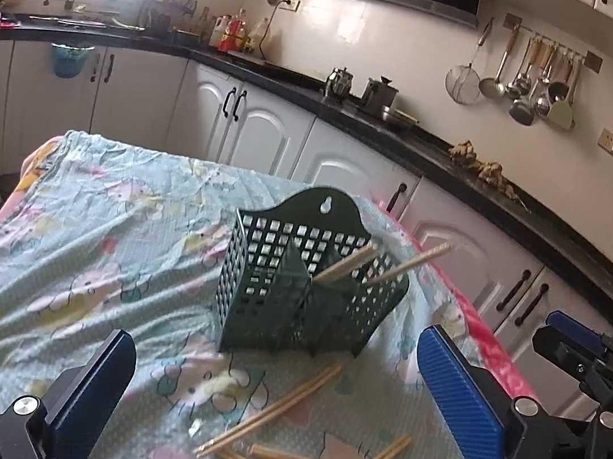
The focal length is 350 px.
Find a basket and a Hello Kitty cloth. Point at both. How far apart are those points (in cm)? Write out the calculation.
Basket: at (270, 304), depth ≈ 31.2 cm
Hello Kitty cloth: at (117, 234), depth ≈ 41.4 cm
Difference across the image ≈ 20.7 cm
Depth difference = 41.4 - 31.2 = 10.2 cm
Distance = sqrt(difference across the image^2 + depth difference^2) = sqrt(20.7^2 + 10.2^2) = 23.1 cm
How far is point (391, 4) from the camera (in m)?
1.28
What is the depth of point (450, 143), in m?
1.24
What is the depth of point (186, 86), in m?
1.49
